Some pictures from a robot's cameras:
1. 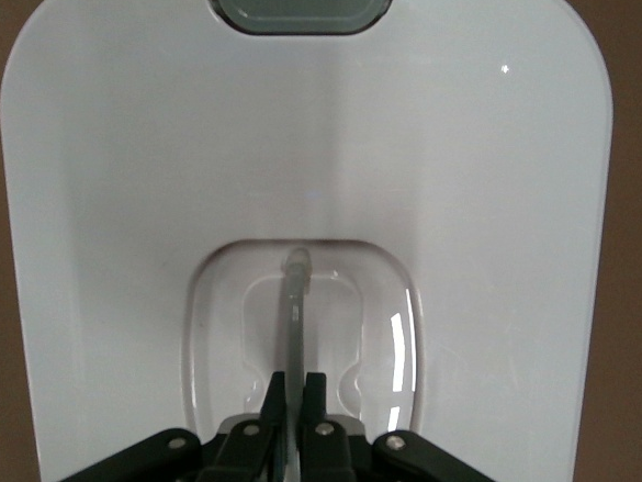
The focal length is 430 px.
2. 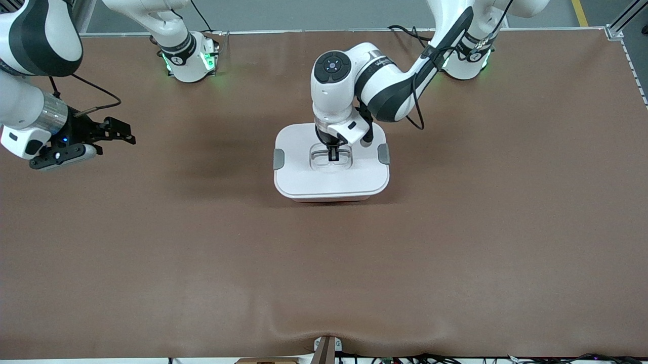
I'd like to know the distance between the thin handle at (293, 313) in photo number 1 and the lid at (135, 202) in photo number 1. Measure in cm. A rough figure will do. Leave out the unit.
8
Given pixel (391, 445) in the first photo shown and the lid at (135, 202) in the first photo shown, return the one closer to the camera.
pixel (391, 445) in the first photo shown
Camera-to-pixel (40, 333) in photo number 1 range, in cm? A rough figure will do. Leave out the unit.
18
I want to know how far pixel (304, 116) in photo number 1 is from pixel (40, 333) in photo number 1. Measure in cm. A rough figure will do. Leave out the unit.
14
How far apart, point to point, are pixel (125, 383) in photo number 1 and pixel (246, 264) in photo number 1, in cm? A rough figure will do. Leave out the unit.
7
